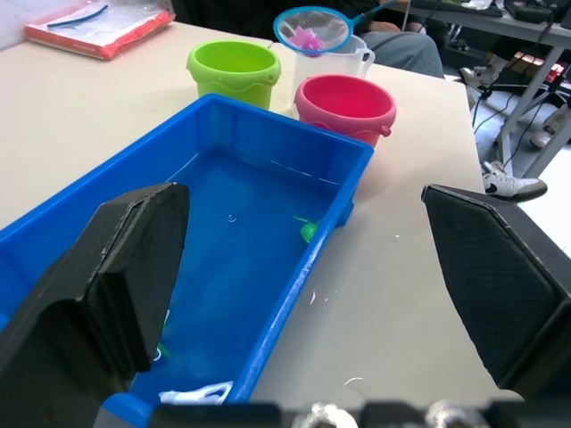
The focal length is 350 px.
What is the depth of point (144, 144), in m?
0.309
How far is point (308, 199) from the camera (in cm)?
37.4
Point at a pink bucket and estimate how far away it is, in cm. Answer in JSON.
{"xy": [350, 106], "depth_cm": 44.2}
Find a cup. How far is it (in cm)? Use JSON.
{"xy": [212, 70], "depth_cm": 40.7}
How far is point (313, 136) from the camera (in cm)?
35.0
